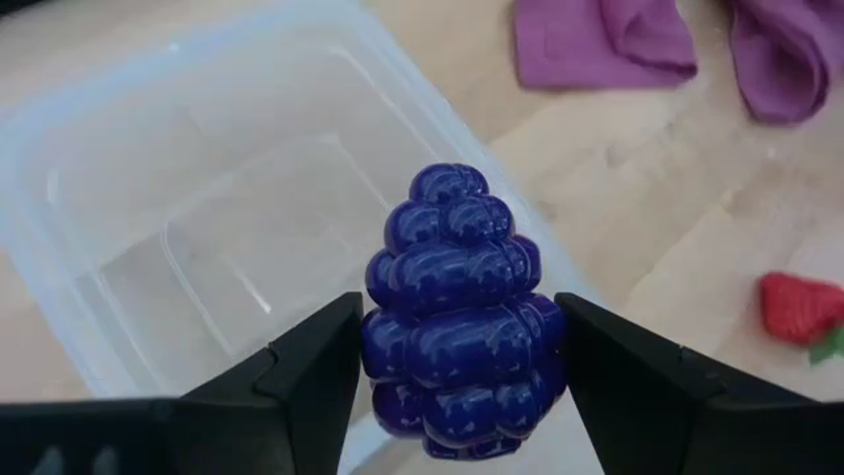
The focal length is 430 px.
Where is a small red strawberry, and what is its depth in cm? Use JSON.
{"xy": [801, 301], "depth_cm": 19.0}
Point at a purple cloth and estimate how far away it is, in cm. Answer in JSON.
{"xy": [594, 44], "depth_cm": 23.0}
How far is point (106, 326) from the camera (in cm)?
15.1
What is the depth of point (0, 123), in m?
0.163
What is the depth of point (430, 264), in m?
0.089
